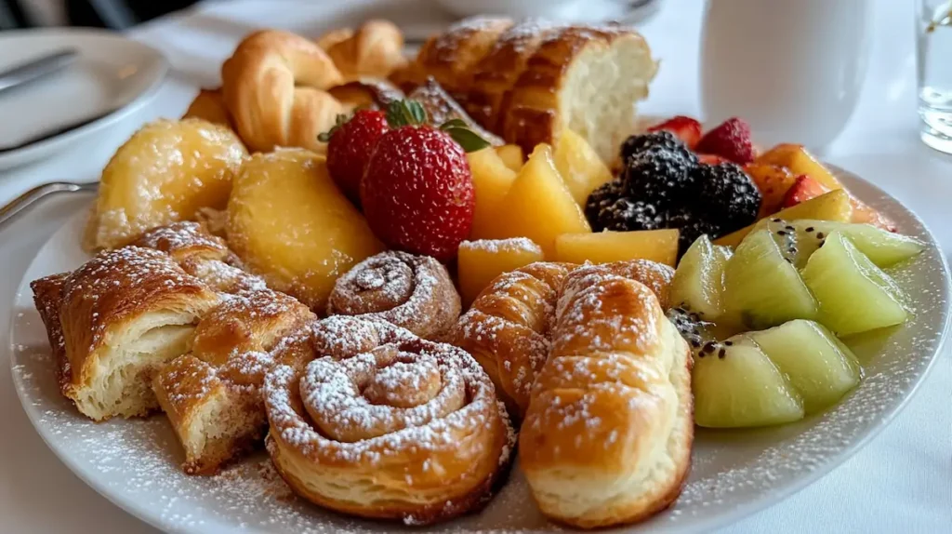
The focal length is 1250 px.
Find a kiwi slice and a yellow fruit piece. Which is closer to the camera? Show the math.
Kiwi slice: at (857, 233), depth ≈ 37.9 cm
Yellow fruit piece: at (163, 180), depth ≈ 42.9 cm
Compare the depths: 37.9 < 42.9
Closer: kiwi slice
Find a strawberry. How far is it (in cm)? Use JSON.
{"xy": [421, 182], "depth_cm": 39.5}
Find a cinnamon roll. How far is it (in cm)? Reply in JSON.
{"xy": [388, 425], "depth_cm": 30.8}
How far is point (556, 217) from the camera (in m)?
0.410
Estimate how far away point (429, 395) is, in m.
0.316
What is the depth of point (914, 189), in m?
0.477
